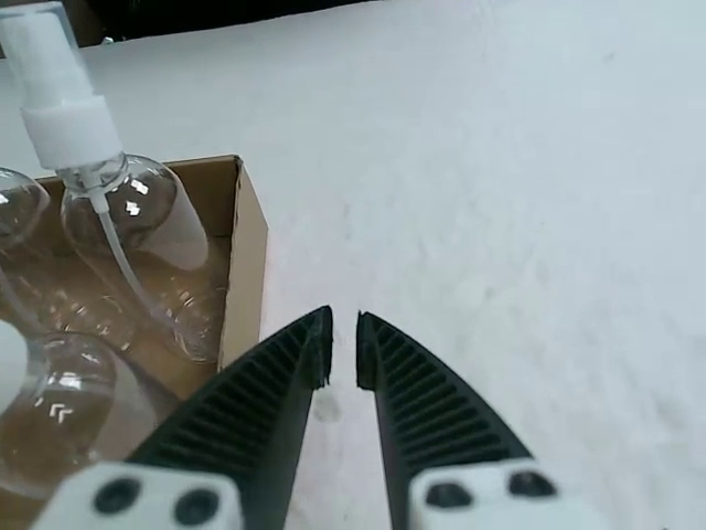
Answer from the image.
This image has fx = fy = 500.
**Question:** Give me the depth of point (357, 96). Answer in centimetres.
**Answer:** That's 39.9 cm.

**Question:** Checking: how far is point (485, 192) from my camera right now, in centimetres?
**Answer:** 31.5 cm.

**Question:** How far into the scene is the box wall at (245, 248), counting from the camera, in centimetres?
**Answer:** Somewhere near 24.9 cm.

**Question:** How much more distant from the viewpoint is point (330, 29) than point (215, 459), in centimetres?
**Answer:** About 39.1 cm further away.

